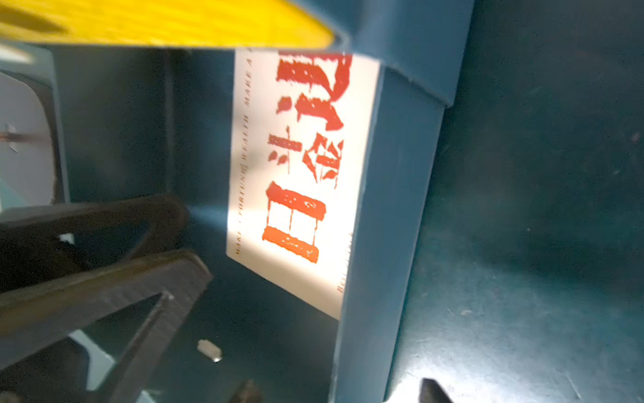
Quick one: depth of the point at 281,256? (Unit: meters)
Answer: 0.166
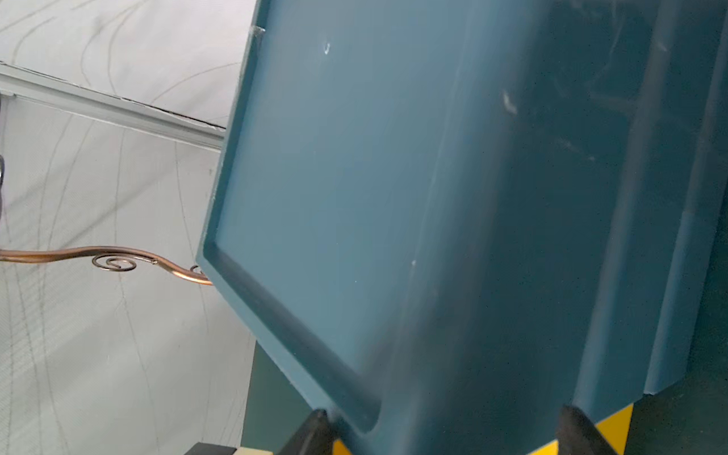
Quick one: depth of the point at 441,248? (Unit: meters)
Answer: 0.085
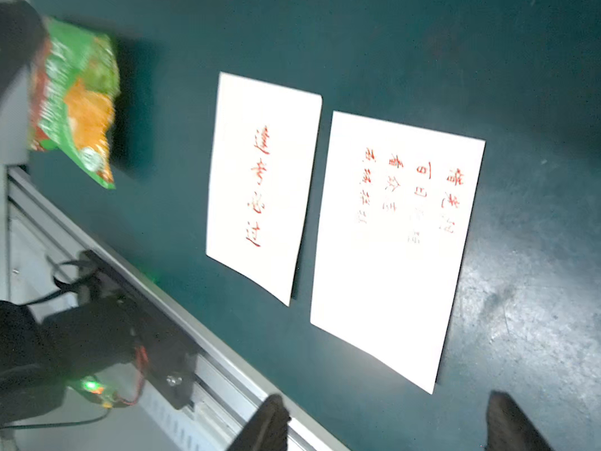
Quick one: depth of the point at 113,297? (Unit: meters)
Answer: 0.427
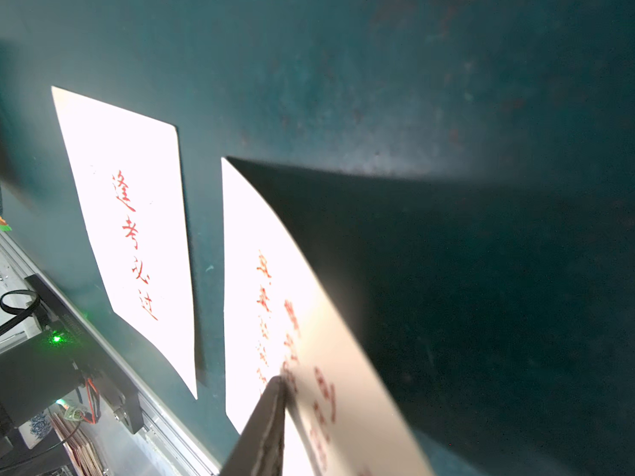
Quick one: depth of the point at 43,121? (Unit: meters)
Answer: 0.158
